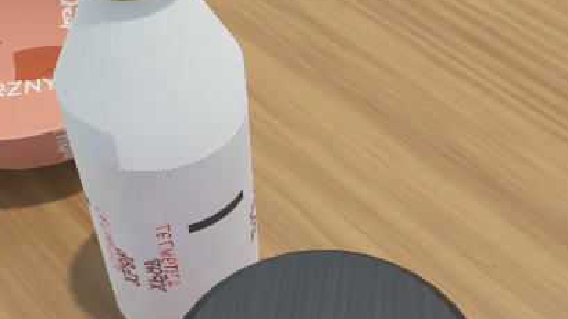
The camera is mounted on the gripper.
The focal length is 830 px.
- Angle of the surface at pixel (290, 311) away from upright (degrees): 90
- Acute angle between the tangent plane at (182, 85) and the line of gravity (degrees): 27
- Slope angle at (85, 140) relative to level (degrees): 90
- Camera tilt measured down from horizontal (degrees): 45
